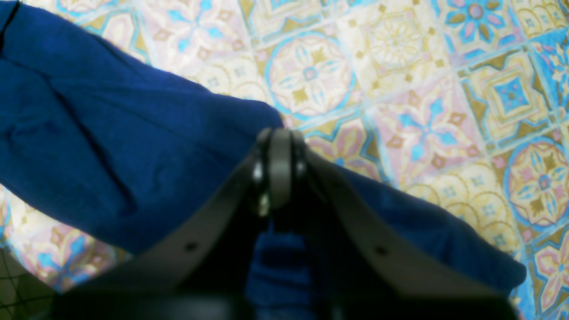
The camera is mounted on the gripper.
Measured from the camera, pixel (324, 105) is 0.23m away.
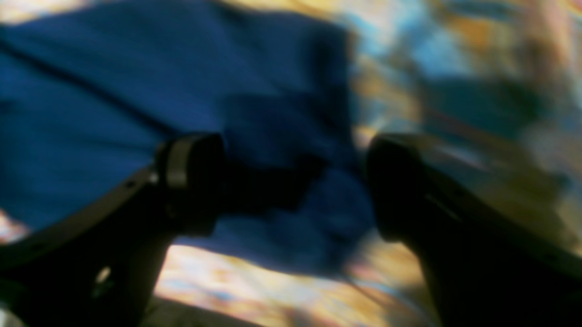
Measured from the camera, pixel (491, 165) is 0.10m away.
